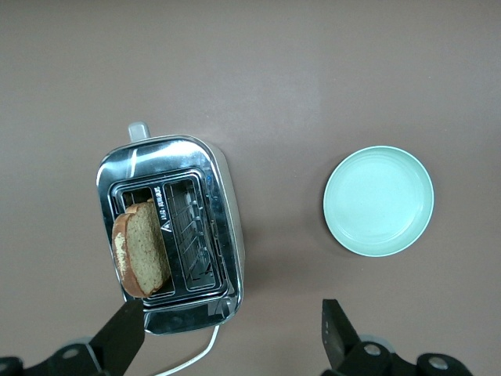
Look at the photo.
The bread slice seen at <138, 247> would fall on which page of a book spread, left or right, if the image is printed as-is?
left
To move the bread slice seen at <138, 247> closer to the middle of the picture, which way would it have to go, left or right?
right
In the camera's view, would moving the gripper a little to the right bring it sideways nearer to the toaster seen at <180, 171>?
no
